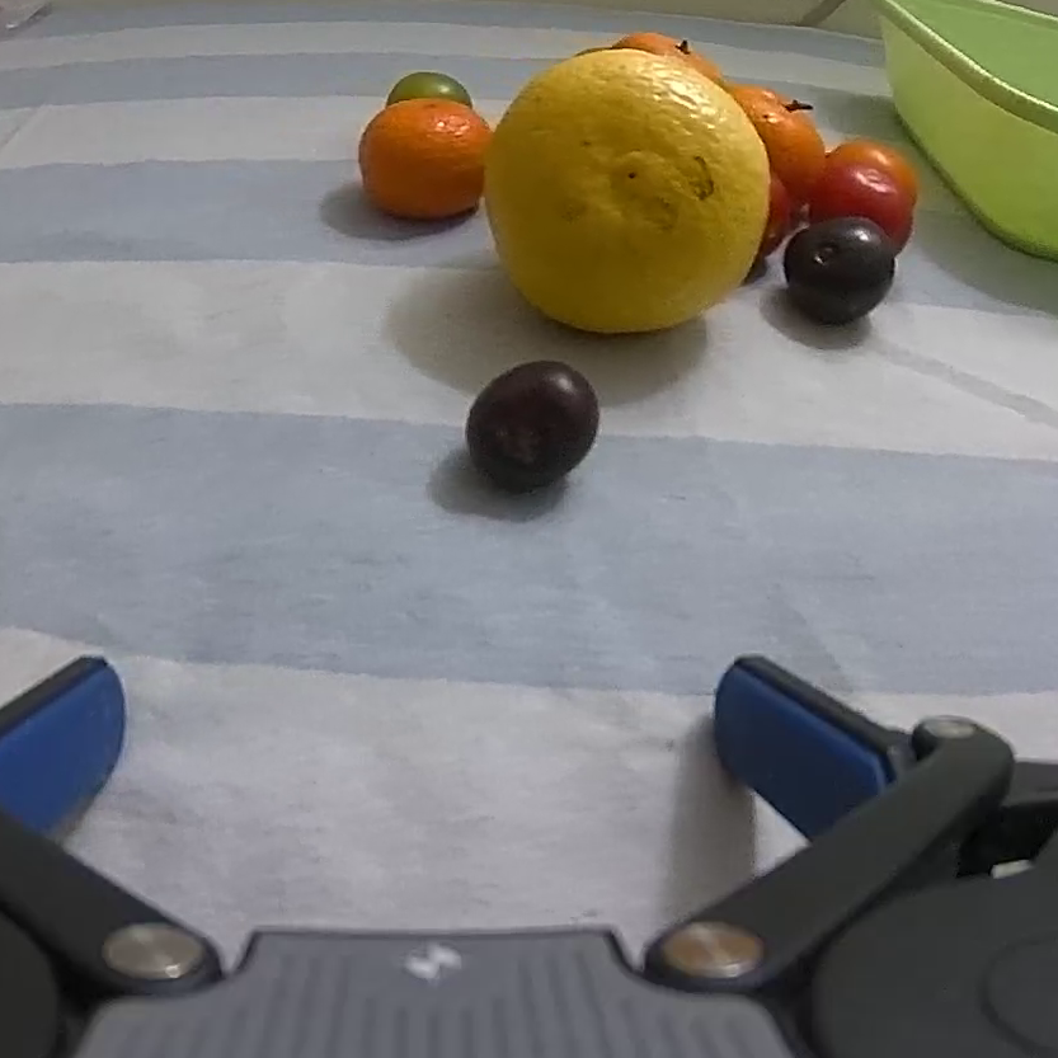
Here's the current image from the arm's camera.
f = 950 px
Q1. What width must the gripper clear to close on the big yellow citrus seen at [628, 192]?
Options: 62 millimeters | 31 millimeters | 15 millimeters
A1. 62 millimeters

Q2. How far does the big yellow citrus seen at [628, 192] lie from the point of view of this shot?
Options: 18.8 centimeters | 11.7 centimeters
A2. 18.8 centimeters

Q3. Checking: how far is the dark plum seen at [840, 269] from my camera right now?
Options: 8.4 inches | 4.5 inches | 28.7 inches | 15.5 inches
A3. 8.4 inches

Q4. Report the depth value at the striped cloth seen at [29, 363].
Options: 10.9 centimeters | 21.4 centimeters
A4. 21.4 centimeters

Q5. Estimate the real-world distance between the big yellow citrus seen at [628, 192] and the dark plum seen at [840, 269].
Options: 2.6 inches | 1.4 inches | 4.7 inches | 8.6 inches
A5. 2.6 inches

